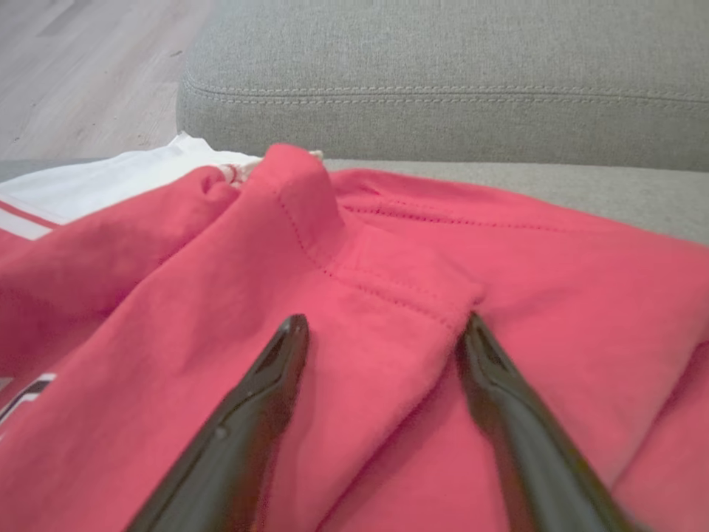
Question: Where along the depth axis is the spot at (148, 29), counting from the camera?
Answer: Around 116.0 cm

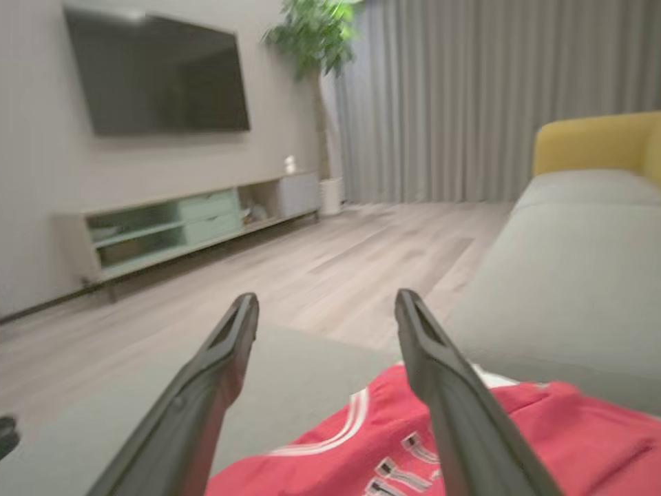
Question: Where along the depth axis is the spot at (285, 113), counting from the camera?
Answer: Around 326.8 cm

